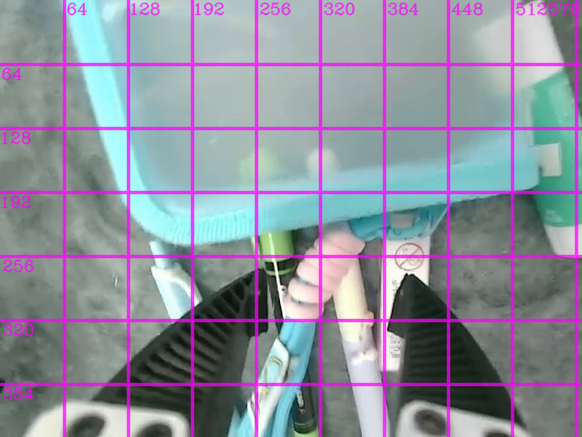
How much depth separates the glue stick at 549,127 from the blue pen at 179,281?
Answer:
My estimate is 3.6 cm.
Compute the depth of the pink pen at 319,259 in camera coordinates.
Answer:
Close to 15.2 cm.
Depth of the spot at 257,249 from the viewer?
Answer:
That's 15.6 cm.
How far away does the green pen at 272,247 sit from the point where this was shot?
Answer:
Looks like 15.4 cm.
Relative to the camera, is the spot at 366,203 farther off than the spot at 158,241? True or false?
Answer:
False
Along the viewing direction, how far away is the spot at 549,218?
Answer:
About 14.1 cm from the camera.
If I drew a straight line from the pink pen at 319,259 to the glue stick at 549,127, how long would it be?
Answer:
I'd say 8.6 cm.
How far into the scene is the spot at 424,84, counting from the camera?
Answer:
About 13.9 cm from the camera.
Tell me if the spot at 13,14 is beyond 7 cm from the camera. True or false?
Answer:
True
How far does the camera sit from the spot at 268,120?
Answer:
Close to 14.5 cm.
